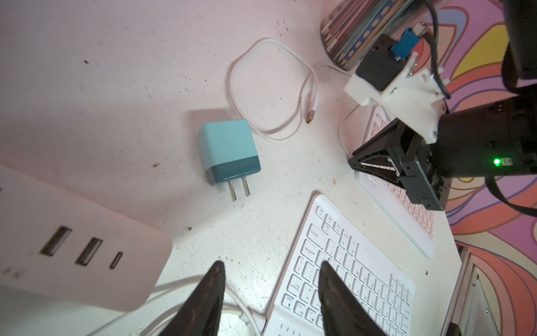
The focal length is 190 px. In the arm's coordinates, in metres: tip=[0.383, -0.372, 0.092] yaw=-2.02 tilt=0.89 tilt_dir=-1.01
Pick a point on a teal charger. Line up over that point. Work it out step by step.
Teal charger: pixel (230, 156)
Going straight down, the gripper lands at: (220, 250)
Error right in the picture ~ -0.006 m (measured parallel to the ground, though from here the point appears right of the landing spot)
Error up in the picture ~ 0.068 m
Picture right, in the arm's axes = (cos(yaw), sin(yaw)) = (cos(-2.02), sin(-2.02)) = (-0.434, -0.901)
Picture up, in the arm's axes = (-sin(yaw), cos(yaw)) = (0.901, -0.434)
Move = error right * picture right + error up * picture up = -0.006 * (-0.434, -0.901) + 0.068 * (0.901, -0.434) = (0.064, -0.024) m
New position = tip + move = (0.383, -0.372) + (0.064, -0.024) = (0.447, -0.396) m
Distance to move = sqrt(0.064**2 + (-0.024)**2) = 0.068 m
Lined up before the move (within 0.02 m)? 0.068 >= 0.02, so no
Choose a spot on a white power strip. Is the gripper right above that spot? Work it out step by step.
White power strip: pixel (77, 252)
Going straight down, the gripper lands at: (220, 250)
Error right in the picture ~ -0.083 m
Error up in the picture ~ 0.010 m
Picture right, in the arm's axes = (cos(yaw), sin(yaw)) = (cos(-2.02), sin(-2.02)) = (-0.434, -0.901)
Picture up, in the arm's axes = (-sin(yaw), cos(yaw)) = (0.901, -0.434)
Move = error right * picture right + error up * picture up = -0.083 * (-0.434, -0.901) + 0.010 * (0.901, -0.434) = (0.045, 0.070) m
New position = tip + move = (0.383, -0.372) + (0.045, 0.070) = (0.428, -0.302) m
Distance to move = sqrt(0.045**2 + 0.070**2) = 0.083 m
Lined up (within 0.02 m)? 0.083 >= 0.02, so no
